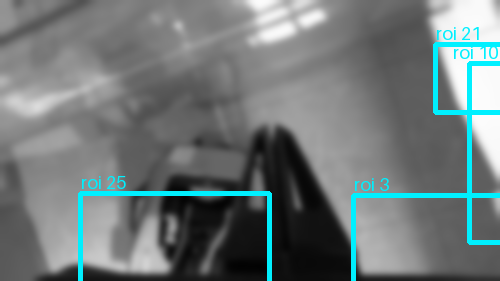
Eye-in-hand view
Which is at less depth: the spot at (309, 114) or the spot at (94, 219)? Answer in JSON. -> {"answer": "spot at (309, 114)"}
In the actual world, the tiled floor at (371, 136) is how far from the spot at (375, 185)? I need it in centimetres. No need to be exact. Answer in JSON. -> {"answer_cm": 20}
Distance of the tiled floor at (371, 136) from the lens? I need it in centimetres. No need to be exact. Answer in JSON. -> {"answer_cm": 103}
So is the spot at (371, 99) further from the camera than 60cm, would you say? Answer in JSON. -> {"answer": true}
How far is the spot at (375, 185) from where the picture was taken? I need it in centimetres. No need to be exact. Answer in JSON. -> {"answer_cm": 103}
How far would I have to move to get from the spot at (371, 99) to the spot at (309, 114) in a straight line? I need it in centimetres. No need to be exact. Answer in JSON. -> {"answer_cm": 25}
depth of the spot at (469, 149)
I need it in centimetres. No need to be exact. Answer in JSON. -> {"answer_cm": 96}
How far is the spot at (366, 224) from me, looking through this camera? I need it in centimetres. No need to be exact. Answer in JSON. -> {"answer_cm": 104}
